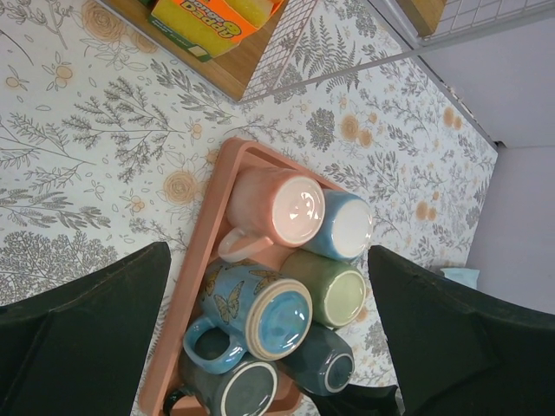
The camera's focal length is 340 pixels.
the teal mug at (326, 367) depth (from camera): 15 in
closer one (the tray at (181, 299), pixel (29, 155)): pixel (29, 155)
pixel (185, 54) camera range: 14 in
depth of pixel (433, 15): 8 in
